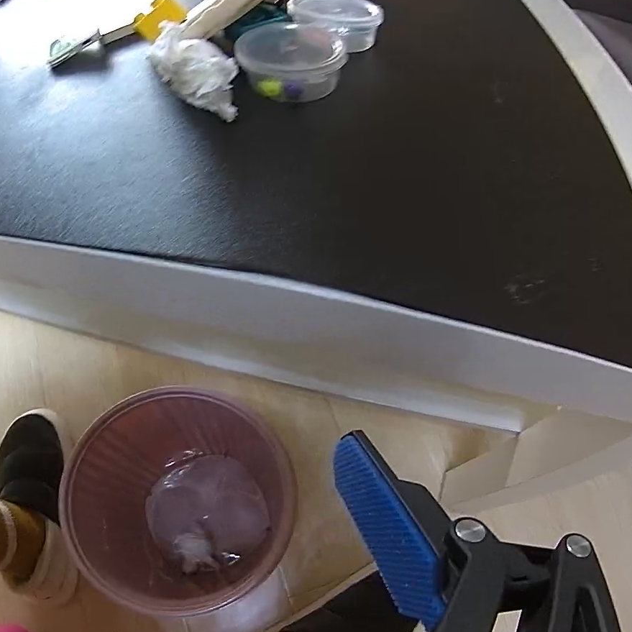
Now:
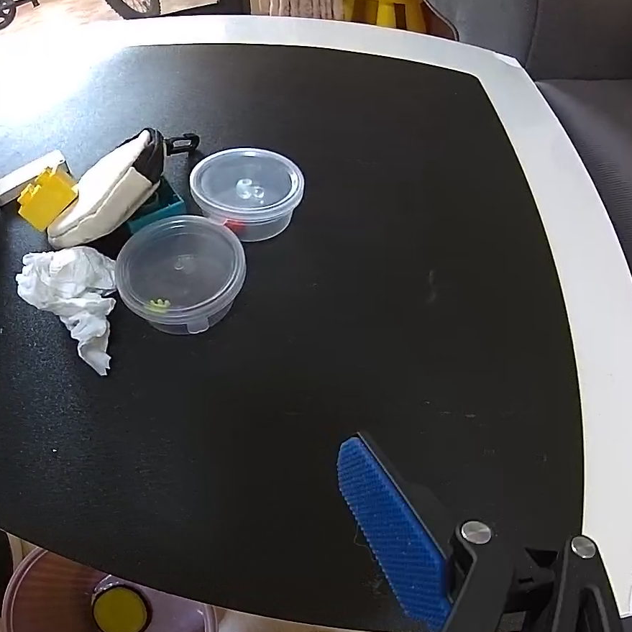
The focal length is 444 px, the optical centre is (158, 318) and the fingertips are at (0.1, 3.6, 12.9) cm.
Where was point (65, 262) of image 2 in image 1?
[189, 43]
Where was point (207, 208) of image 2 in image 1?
[305, 18]
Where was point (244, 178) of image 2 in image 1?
[330, 8]
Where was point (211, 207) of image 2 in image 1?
[308, 17]
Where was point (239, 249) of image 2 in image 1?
[338, 39]
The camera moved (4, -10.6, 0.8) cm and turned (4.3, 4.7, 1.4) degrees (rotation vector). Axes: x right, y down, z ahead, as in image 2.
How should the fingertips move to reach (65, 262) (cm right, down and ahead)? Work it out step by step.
Same point in image 1: (189, 43)
Lens distortion: too large to triangulate
Depth ~ 21.0 cm
Right of the camera = (x - centre x) * depth / focal length = (65 - 158) * 21.0 / 444 = -4.4 cm
Down from the camera = (y - centre y) * depth / focal length = (262 - 318) * 21.0 / 444 = -2.6 cm
Offset = (right, down, depth) - fingertips = (-4.4, -2.6, 21.0) - (0.1, 3.6, 12.9) = (-4.5, -6.2, 8.1) cm
Would the fingertips close on that exact spot? no
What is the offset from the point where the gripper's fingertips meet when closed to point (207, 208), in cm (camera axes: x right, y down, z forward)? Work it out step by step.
Same point in image 1: (305, 18)
Lens distortion: too large to triangulate
Depth ~ 21.5 cm
Right of the camera ~ 2.5 cm
Down from the camera ~ -5.5 cm
Offset = (right, down, depth) - fingertips = (2.5, -5.5, 21.5) - (0.1, 3.6, 12.9) = (2.4, -9.1, 8.6) cm
Would the fingertips close on that exact spot? no
